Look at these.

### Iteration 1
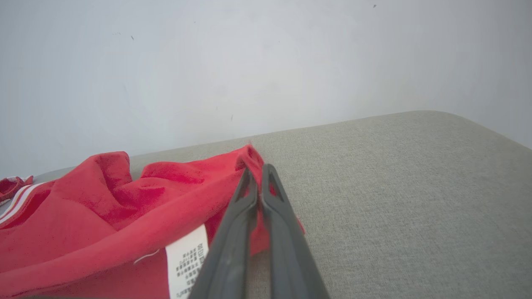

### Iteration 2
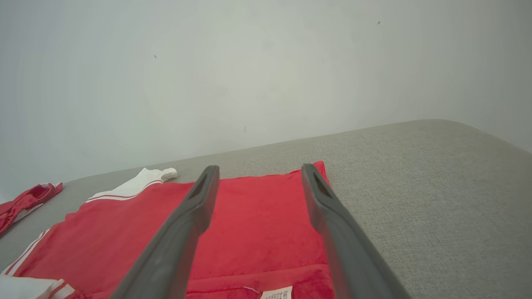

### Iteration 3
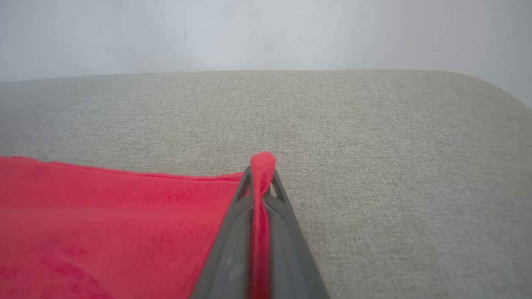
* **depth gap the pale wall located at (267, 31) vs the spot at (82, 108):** 17.6 cm.
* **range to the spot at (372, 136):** 16.9 cm.
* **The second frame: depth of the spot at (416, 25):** 50.3 cm.
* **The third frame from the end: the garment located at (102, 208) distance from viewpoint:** 24.1 cm.
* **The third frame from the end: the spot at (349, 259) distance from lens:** 16.5 cm.
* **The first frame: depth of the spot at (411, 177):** 23.6 cm.
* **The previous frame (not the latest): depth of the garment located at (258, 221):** 24.1 cm.
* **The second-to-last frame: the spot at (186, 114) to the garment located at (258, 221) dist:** 50.0 cm.
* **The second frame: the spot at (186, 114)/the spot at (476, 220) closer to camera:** The spot at (476, 220).
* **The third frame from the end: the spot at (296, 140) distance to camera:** 37.8 cm.
